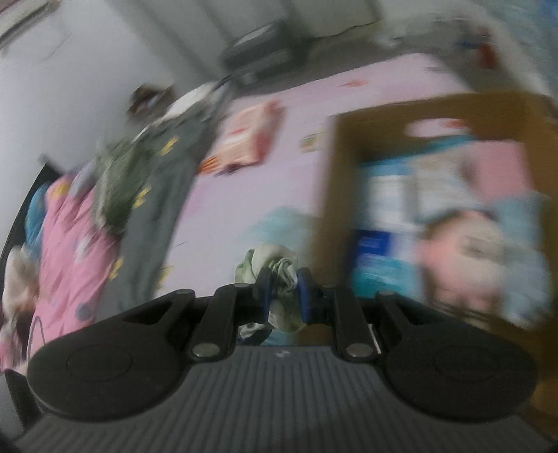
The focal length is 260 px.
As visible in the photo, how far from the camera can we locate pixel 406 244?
0.274 metres

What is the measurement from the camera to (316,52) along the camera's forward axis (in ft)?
5.879

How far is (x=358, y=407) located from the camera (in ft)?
0.130

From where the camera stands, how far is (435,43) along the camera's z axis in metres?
1.113

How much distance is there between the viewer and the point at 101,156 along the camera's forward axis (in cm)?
86.2

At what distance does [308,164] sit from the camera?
46.4 centimetres

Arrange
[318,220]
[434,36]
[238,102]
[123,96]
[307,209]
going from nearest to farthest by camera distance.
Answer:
[318,220]
[307,209]
[238,102]
[434,36]
[123,96]

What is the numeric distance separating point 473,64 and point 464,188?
133.2 cm

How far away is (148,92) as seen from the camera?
255.3cm

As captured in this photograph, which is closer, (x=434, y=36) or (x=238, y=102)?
(x=238, y=102)

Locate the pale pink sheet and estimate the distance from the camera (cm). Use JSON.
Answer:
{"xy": [244, 195], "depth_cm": 51.0}

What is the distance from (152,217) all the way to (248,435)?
2.021 feet

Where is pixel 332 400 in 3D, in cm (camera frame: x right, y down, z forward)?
(1.0, 3.7, 4.2)

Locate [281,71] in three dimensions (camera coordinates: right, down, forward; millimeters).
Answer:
(-17, -1112, 1786)

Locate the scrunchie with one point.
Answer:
[276,268]

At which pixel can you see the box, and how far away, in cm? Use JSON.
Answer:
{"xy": [335, 195], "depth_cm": 29.5}

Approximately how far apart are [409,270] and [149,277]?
51.2cm

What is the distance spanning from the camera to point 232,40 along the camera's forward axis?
6.923 feet

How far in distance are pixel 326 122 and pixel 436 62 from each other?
1.152 feet

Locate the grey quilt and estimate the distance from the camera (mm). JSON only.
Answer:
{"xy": [157, 195], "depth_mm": 585}

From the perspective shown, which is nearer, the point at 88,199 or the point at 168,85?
the point at 88,199
